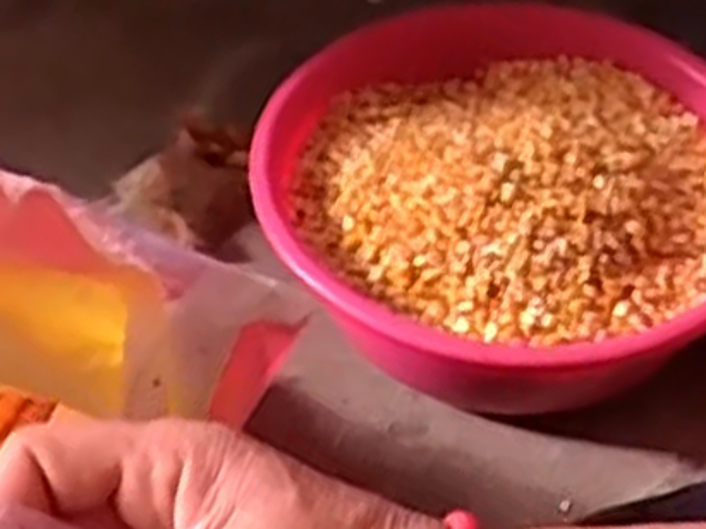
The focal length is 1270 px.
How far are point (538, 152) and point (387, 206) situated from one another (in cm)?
11.2

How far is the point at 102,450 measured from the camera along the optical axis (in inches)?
12.23

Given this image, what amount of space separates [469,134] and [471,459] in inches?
9.13

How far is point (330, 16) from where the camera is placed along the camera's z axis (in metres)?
1.269

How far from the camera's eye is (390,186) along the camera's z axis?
889 mm

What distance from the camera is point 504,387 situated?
86.9 cm

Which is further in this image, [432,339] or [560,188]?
[560,188]

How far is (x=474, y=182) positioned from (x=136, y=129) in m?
0.382

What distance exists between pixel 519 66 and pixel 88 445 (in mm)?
778

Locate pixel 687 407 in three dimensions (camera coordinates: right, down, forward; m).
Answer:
(0.230, 0.098, 0.853)

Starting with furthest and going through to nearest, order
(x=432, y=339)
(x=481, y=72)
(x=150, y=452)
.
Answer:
(x=481, y=72) > (x=432, y=339) > (x=150, y=452)

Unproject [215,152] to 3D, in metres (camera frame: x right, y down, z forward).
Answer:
(-0.112, -0.092, 1.074)

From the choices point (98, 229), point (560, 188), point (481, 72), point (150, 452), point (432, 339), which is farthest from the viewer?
point (481, 72)

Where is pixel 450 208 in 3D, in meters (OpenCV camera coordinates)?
(0.066, -0.037, 0.855)

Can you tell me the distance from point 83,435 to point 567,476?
2.023 ft

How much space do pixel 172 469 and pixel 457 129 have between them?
2.147 ft

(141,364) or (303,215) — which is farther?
(303,215)

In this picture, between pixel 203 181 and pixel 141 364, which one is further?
pixel 203 181

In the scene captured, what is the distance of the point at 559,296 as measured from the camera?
822 millimetres

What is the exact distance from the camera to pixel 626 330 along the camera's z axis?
0.816m

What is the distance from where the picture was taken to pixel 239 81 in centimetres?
131.0

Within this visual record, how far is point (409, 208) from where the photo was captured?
2.848ft

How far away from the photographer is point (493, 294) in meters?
0.830
